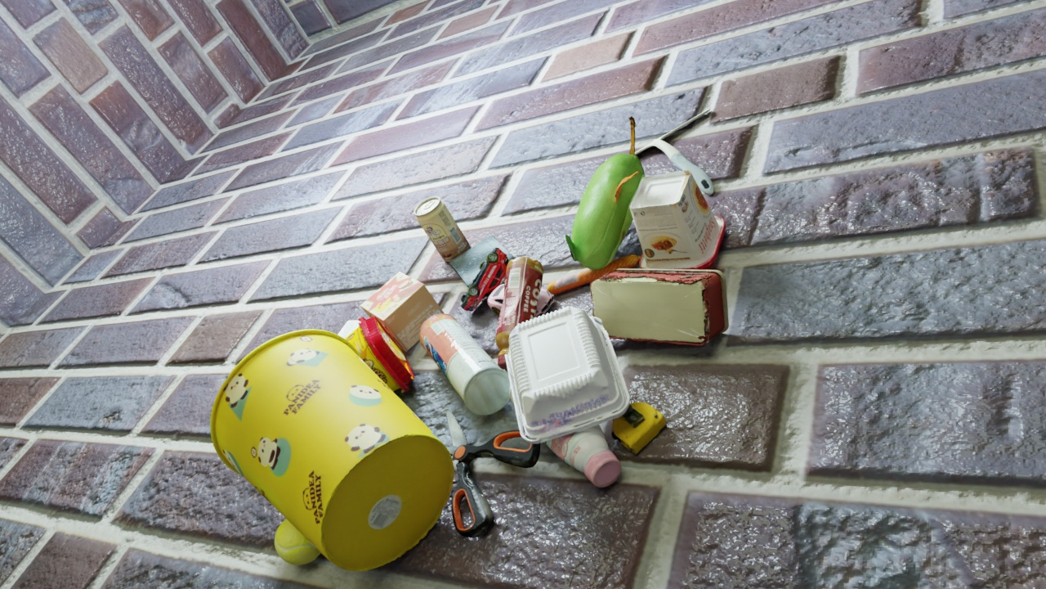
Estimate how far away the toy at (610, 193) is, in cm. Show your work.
Edges: (633, 118), (575, 261)
Real size: about 23.7 cm
Size in pixels = sqrt((633 - 575)^2 + (261 - 118)^2) = 154 px
Focal length: about 750 px
Distance = focal length * real size / size in pixels = 750 * 23.7 / 154 = 115.4 cm
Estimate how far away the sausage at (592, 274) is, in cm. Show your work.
Edges: (546, 290), (641, 257)
Real size: about 15.5 cm
Size in pixels = sqrt((641 - 546)^2 + (290 - 257)^2) = 101 px
Distance = focal length * real size / size in pixels = 750 * 15.5 / 101 = 115.1 cm
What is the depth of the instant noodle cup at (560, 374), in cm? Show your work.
Edges: (542, 315), (580, 432)
Real size: about 15.0 cm
Size in pixels = sqrt((580 - 542)^2 + (432 - 315)^2) = 123 px
Distance = focal length * real size / size in pixels = 750 * 15.0 / 123 = 91.5 cm
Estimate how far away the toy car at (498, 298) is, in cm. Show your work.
Edges: (488, 297), (555, 304)
Real size: about 10.7 cm
Size in pixels = sqrt((555 - 488)^2 + (304 - 297)^2) = 67 px
Distance = focal length * real size / size in pixels = 750 * 10.7 / 67 = 119.8 cm
